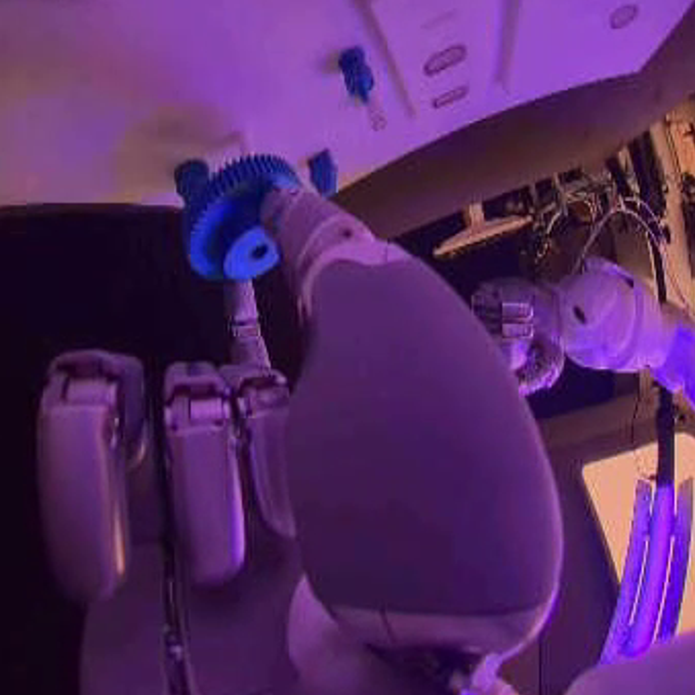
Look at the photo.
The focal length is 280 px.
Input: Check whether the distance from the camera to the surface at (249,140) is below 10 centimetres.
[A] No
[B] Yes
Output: A
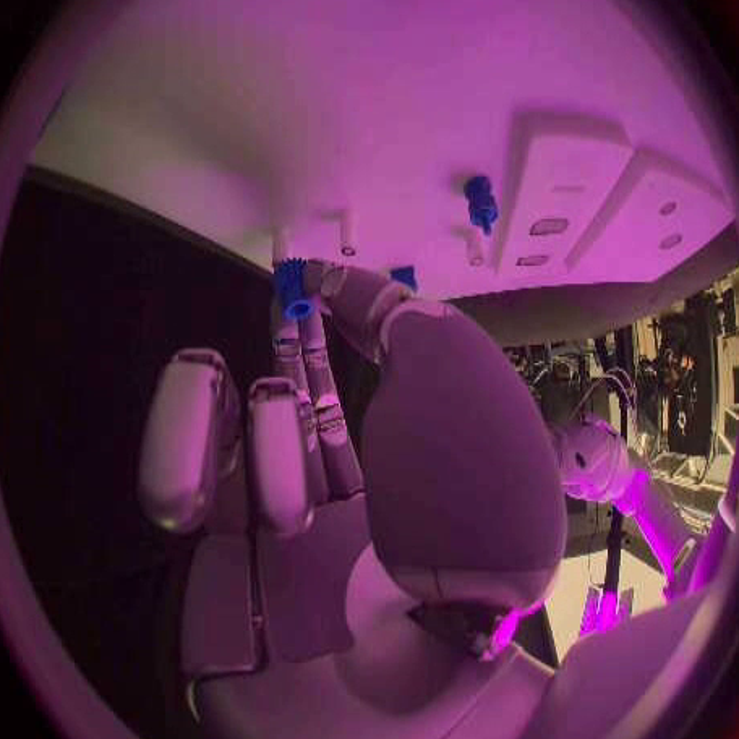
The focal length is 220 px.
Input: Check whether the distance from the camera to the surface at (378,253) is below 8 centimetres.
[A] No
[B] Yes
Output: A
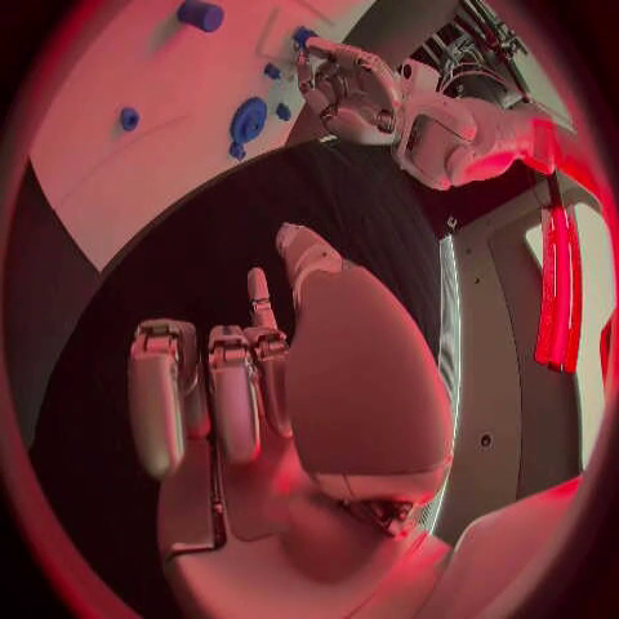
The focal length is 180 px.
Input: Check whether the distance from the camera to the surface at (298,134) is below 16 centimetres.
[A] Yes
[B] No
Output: B
